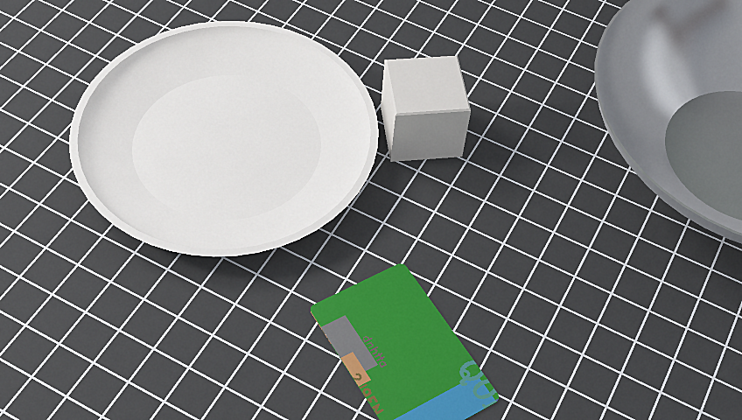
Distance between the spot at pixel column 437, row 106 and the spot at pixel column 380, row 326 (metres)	0.117
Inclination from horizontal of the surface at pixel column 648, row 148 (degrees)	35
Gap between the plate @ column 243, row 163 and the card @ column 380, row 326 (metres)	0.032
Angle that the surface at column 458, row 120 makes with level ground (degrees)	90
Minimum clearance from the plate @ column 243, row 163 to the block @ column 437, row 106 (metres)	0.005
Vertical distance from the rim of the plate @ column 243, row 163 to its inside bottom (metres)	0.013
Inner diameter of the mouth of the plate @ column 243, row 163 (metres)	0.152
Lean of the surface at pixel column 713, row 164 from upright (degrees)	90
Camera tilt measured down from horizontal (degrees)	54
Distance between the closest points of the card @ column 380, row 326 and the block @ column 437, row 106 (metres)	0.065
